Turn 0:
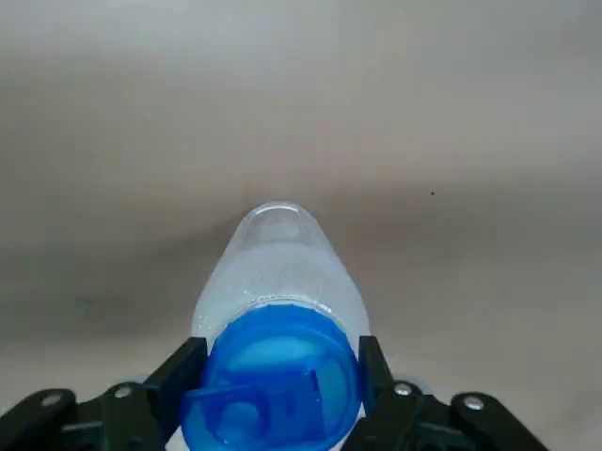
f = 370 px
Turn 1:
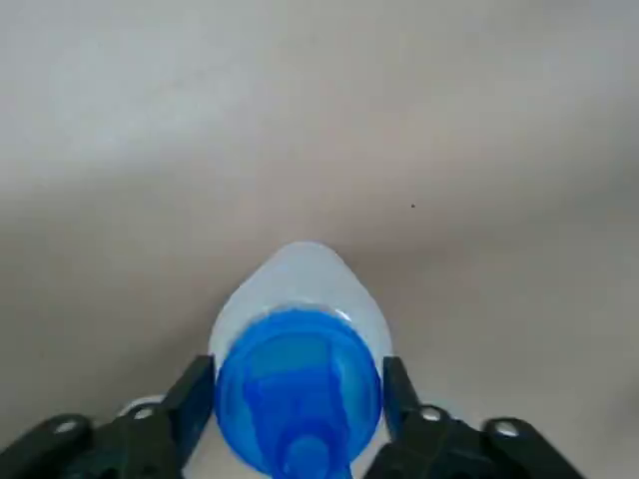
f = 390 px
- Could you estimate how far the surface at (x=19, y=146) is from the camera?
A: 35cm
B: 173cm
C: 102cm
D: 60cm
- A
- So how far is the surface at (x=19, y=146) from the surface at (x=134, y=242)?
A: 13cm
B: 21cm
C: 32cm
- A
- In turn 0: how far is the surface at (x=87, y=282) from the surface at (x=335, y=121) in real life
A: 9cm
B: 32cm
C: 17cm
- B
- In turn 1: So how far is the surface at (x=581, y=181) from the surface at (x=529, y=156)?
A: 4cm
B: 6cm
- B
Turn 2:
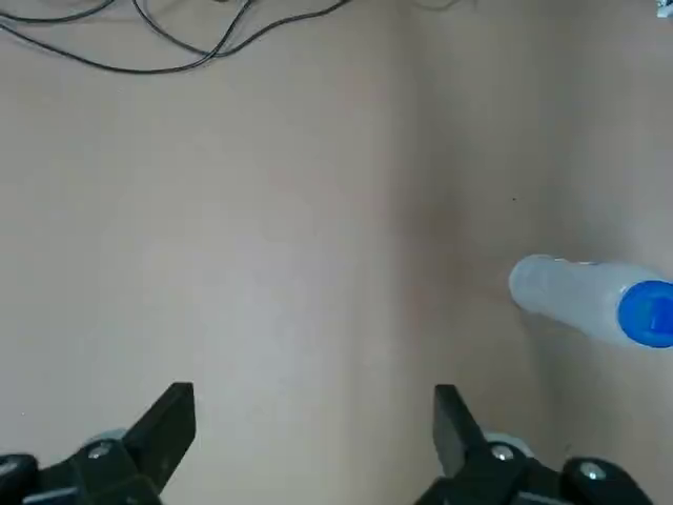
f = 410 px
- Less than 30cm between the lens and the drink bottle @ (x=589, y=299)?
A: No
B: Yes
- A
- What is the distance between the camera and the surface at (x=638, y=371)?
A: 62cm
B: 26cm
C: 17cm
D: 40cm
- A
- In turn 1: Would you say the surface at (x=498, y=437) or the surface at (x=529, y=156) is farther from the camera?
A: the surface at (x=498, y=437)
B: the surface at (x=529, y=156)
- B
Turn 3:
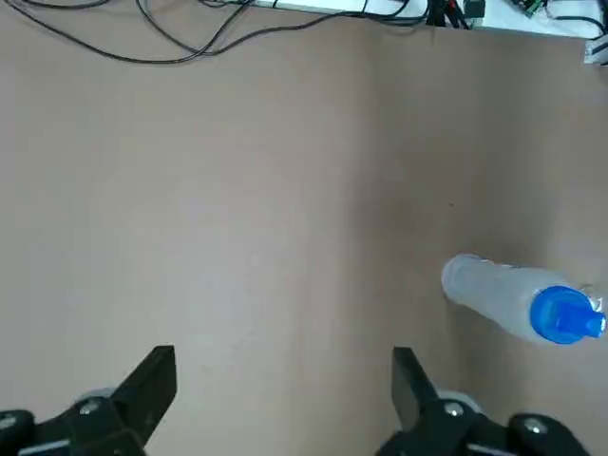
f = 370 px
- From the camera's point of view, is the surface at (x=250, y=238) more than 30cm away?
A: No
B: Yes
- B
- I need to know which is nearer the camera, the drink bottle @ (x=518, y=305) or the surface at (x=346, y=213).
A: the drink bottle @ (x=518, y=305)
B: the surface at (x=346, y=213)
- A
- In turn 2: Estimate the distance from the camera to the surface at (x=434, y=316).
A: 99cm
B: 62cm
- B
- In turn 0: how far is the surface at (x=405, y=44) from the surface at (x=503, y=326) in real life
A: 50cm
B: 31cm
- B
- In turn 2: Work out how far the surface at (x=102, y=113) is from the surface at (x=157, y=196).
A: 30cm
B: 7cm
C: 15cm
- C
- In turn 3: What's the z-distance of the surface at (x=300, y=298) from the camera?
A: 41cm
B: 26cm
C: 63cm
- C
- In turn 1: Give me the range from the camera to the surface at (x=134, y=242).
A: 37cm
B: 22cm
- A
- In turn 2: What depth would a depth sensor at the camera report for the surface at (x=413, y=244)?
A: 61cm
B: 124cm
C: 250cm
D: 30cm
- A
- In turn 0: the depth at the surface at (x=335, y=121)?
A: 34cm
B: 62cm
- A
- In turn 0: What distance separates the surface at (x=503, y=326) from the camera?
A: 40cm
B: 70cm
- A
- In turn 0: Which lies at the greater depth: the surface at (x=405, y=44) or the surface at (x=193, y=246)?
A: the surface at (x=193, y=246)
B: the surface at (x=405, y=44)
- A
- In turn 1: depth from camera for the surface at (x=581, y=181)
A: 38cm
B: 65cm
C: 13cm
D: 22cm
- A
